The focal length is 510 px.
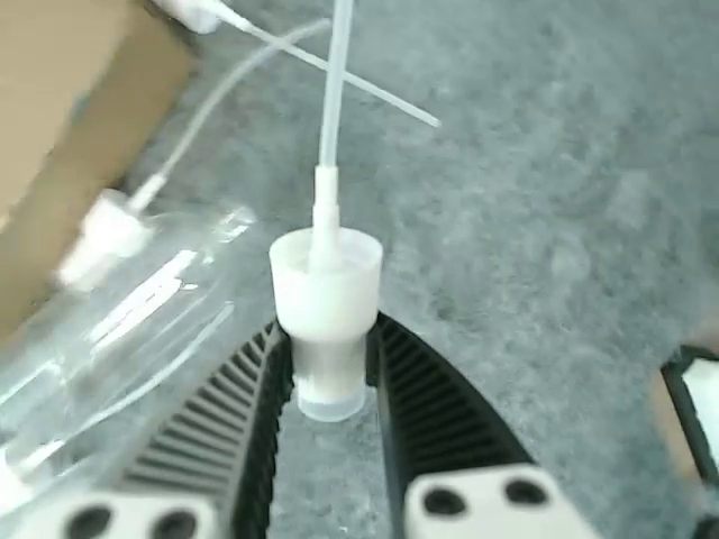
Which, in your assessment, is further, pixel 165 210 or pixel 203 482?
pixel 165 210

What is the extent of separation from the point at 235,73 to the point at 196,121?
0.025 metres

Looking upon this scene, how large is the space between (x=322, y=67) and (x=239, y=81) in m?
0.033

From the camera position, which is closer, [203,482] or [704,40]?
[203,482]

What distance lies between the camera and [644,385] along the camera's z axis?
0.195m

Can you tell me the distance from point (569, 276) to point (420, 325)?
0.059 meters

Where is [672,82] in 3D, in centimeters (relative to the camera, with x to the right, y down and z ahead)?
(11.6, -7.0, 18.7)

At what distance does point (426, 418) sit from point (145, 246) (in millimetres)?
150

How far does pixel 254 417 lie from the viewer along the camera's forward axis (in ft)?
0.315

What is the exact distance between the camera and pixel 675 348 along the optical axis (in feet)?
0.632

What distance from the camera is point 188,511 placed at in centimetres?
7.2

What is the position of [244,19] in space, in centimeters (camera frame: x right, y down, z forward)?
(-4.4, -9.8, 19.7)

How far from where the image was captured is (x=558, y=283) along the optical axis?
195 mm

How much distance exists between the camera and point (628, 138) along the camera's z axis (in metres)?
0.189

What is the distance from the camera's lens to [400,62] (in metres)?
0.194

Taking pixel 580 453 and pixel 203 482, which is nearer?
pixel 203 482

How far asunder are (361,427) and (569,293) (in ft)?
0.318

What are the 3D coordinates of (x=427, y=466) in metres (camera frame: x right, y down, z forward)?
(0.012, 0.033, 0.086)

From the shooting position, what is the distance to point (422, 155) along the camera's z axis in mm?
196

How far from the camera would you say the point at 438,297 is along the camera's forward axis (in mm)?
199

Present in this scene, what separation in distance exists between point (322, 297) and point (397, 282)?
0.289 ft
